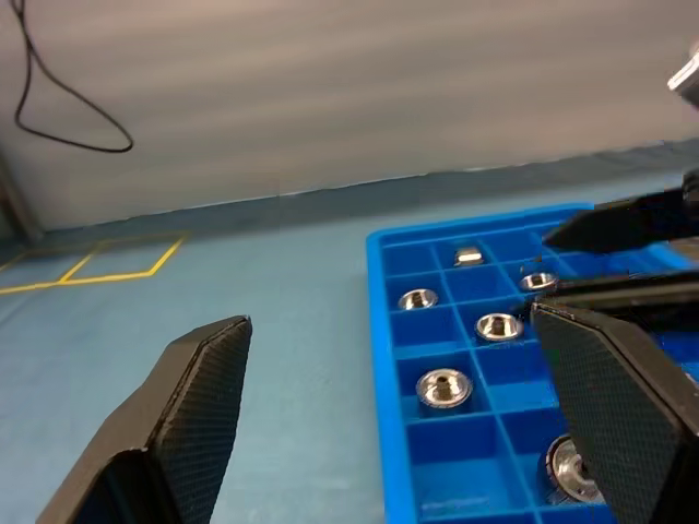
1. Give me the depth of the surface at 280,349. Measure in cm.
34.4cm
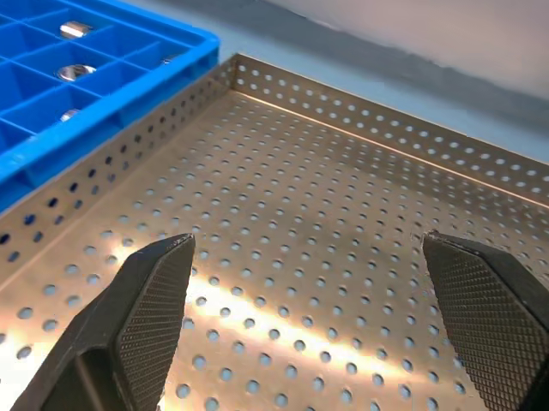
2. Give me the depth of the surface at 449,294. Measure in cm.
8.9cm
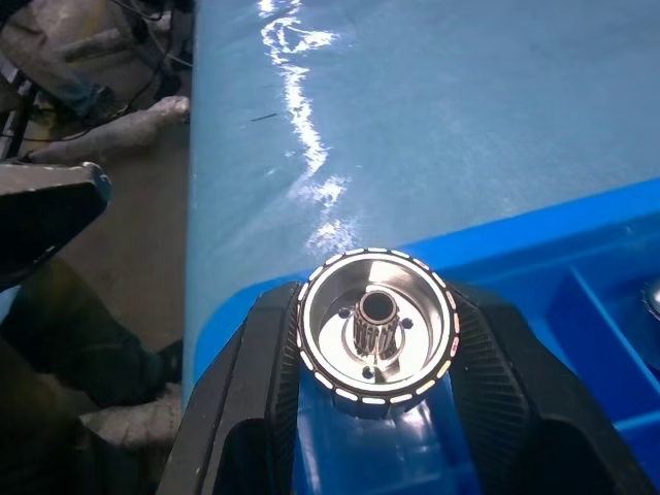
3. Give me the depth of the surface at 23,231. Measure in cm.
10.1cm
